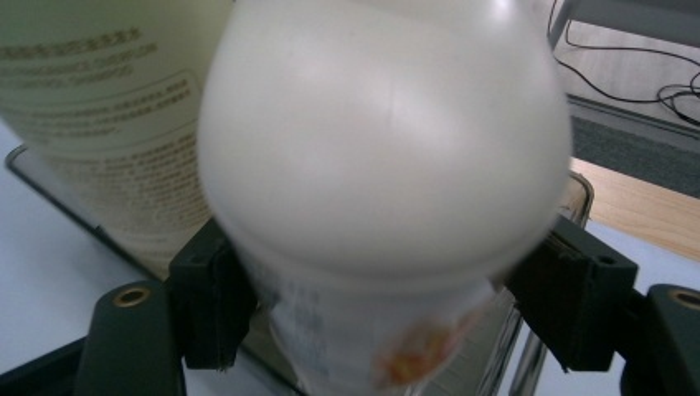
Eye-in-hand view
What is the distance between the camera and the spot at (202, 362)? [inches] Format: JSON -> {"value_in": 2.8}
Find the distance between the spot at (626, 233) and the spot at (190, 76). [inches] Format: JSON -> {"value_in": 12.0}
So how far away from us is the spot at (154, 207) in this picture? [inches] Format: JSON -> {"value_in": 4.8}
Which lies at the greater depth: the spot at (190, 76) or the spot at (570, 373)? Format: JSON -> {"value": "spot at (570, 373)"}
How much distance separates the camera from the spot at (512, 322)? [inches] Format: JSON -> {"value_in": 7.8}
